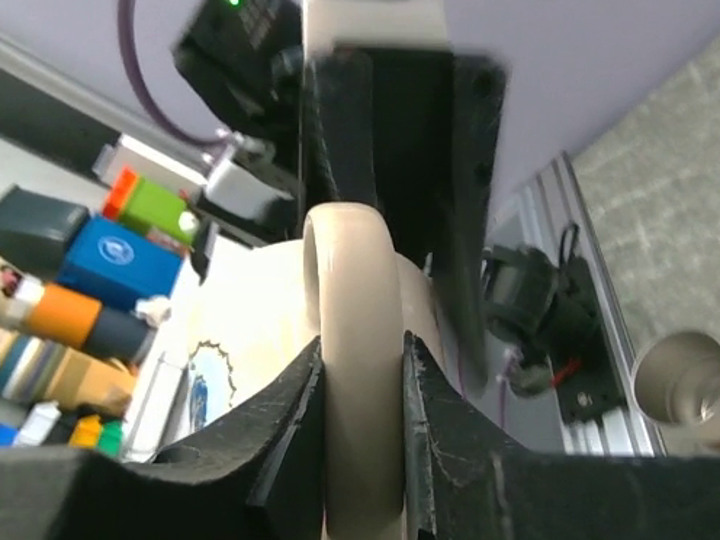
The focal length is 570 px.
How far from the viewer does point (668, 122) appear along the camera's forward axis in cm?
64.2

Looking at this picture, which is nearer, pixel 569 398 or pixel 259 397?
pixel 259 397

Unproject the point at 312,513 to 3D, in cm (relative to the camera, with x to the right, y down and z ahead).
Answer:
(-0.8, 4.3, 10.0)

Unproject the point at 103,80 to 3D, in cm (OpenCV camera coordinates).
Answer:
(-35.9, -26.6, 81.6)

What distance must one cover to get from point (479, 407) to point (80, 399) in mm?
1635

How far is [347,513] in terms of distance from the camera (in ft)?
0.375

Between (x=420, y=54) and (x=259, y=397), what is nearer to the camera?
(x=259, y=397)

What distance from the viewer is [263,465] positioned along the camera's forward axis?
2.81 inches

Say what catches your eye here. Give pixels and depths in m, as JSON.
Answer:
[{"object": "steel cup", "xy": [697, 391], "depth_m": 0.441}]

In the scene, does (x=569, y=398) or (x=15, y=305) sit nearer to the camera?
(x=569, y=398)

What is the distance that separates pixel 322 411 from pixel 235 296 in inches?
1.96

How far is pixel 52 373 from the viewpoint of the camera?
1.883 metres

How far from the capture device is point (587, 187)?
716mm

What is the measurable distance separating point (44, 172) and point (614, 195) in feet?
7.232

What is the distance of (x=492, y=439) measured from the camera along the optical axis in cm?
7.9

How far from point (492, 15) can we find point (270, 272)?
61.3 cm

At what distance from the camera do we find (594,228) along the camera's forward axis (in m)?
0.670

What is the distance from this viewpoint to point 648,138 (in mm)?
659
